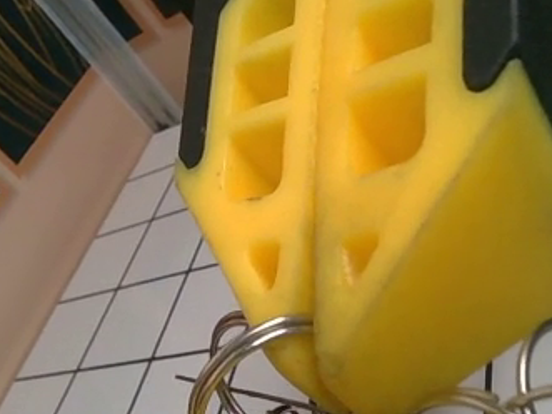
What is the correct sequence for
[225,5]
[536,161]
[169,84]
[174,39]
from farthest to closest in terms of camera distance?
[169,84] > [174,39] > [225,5] > [536,161]

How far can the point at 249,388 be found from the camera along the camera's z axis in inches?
18.65

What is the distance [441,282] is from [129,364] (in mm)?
544

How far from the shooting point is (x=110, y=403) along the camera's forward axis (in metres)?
0.554

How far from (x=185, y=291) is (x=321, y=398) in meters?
0.546

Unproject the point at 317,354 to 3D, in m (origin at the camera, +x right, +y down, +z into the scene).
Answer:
(0.005, 0.016, 0.072)

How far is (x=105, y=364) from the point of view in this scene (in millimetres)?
598

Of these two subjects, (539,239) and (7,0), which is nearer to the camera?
(539,239)

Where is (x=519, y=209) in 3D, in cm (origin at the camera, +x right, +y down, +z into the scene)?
(2.6, 0.0, 7.0)

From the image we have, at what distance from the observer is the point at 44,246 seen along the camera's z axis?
0.795 meters

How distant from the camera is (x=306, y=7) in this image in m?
0.089

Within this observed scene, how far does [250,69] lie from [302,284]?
0.034m

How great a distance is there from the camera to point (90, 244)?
798 mm

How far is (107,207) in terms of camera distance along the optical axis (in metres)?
0.846

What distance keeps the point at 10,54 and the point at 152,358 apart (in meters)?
0.464

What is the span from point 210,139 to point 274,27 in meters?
0.020

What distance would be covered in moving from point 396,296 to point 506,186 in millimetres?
16

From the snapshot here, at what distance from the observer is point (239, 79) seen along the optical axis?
0.094 meters

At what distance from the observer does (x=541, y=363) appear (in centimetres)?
35.7

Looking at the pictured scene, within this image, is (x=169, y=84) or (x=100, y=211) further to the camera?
(x=169, y=84)

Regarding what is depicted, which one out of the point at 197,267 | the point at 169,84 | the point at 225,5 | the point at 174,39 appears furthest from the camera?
the point at 169,84

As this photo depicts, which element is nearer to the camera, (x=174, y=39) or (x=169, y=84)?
(x=174, y=39)

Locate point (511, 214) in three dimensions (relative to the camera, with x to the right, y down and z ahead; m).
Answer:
(0.025, 0.001, 0.070)
